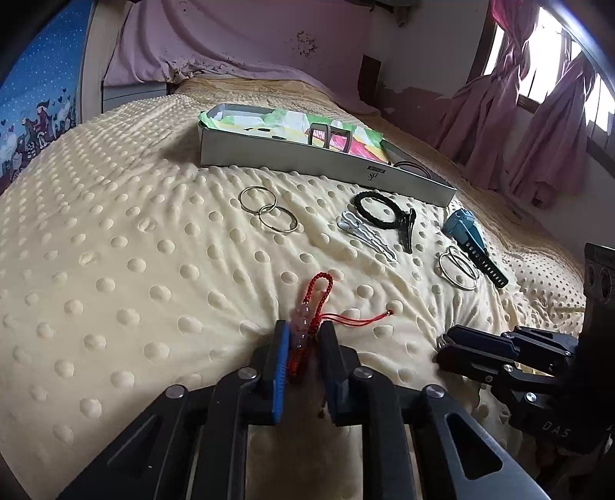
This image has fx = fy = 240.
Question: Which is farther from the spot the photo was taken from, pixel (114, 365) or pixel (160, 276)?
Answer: Pixel (160, 276).

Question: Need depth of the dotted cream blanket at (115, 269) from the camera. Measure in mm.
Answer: 94 mm.

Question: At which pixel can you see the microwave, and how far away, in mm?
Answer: I can't tell, because I don't see any microwave.

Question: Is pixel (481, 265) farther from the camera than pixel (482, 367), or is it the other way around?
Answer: Pixel (481, 265).

